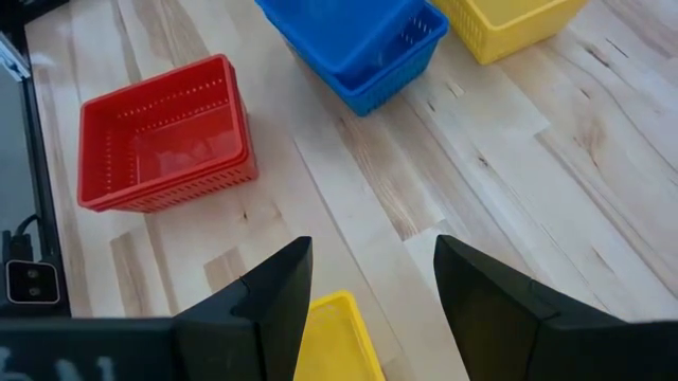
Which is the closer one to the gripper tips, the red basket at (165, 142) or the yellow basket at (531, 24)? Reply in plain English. Closer one's the yellow basket.
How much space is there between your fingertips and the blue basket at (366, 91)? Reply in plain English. approx 227 mm
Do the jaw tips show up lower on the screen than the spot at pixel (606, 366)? No.
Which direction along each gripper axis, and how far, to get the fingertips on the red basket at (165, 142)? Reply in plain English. It's 209 mm left, 29 mm down and 288 mm forward.
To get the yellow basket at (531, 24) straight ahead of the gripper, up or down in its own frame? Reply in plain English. The gripper should go up.
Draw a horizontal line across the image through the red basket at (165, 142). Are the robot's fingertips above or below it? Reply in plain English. In the image, the robot's fingertips are below the red basket at (165, 142).
